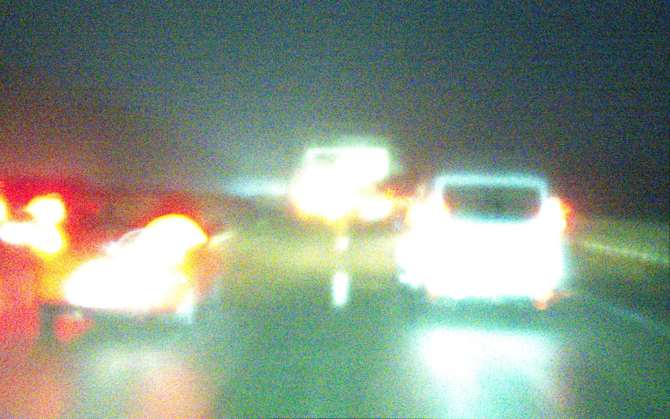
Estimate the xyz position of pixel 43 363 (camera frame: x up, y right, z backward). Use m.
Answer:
(-1.38, -2.54, -10.50)

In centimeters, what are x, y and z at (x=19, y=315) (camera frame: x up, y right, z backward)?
(-97, -277, -1058)

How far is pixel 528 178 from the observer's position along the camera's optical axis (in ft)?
44.0

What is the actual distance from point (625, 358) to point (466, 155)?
289 centimetres

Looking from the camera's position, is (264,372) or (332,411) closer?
(332,411)

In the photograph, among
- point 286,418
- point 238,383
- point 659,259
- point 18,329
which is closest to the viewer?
point 286,418

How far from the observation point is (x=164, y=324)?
1062 centimetres

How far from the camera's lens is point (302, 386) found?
9.52 m

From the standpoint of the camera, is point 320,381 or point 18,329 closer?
point 320,381

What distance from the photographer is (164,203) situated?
11193 millimetres

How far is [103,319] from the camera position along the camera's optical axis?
10.6 metres

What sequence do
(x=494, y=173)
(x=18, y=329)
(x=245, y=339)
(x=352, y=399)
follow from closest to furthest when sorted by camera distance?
(x=352, y=399)
(x=18, y=329)
(x=245, y=339)
(x=494, y=173)

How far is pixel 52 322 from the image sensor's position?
34.6ft

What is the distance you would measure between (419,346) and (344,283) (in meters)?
8.55

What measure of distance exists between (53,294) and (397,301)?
418 cm

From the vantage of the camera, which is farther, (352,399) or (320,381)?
(320,381)

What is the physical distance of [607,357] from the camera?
11.6 meters

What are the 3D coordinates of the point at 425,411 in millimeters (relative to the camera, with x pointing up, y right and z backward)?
(-1457, 657, -8520)

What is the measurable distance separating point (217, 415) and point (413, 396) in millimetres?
1620

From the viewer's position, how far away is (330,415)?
323 inches

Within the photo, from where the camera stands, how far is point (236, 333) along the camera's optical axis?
1299cm

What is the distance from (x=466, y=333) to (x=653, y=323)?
136 inches

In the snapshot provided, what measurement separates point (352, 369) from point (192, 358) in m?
1.46
